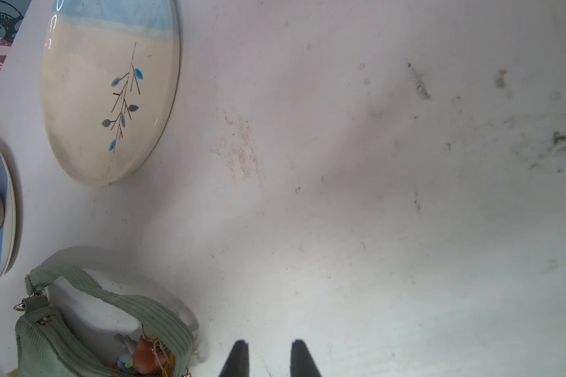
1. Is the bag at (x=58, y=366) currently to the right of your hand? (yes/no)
No.
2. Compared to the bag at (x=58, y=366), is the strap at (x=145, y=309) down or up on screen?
up
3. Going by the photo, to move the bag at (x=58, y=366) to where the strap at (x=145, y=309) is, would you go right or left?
right
